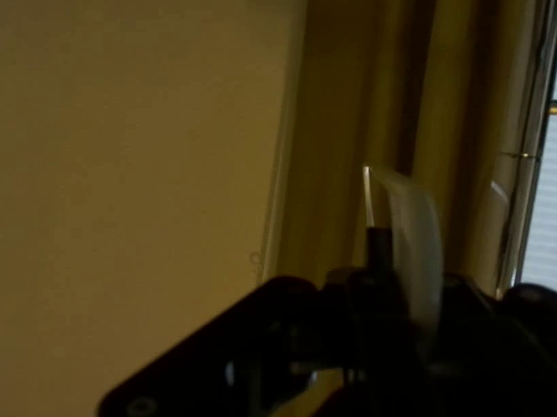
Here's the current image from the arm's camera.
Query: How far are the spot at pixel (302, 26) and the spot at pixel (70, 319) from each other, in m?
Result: approximately 1.039 m
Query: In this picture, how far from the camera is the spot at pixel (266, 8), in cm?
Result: approximately 129.4 cm
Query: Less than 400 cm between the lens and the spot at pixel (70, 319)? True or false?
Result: true
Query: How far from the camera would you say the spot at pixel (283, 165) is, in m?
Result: approximately 1.175 m
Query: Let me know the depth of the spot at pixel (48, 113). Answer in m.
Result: approximately 1.473 m
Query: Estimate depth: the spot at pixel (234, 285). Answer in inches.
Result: approximately 52.3 in
